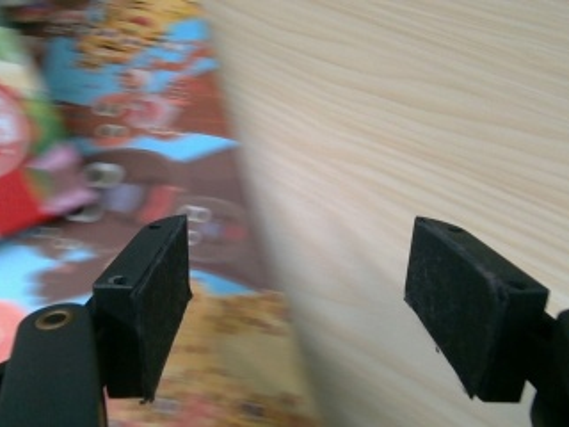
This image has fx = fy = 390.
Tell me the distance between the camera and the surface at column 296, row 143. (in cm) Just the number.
19.2
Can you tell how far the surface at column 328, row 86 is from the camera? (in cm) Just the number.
21.4
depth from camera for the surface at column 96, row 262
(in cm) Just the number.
12.2
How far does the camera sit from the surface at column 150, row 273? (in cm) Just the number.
6.8
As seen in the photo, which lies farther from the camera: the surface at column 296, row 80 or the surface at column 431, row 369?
surface at column 296, row 80
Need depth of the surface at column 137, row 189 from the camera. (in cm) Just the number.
13.8
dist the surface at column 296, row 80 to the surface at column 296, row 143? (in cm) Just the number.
4.6
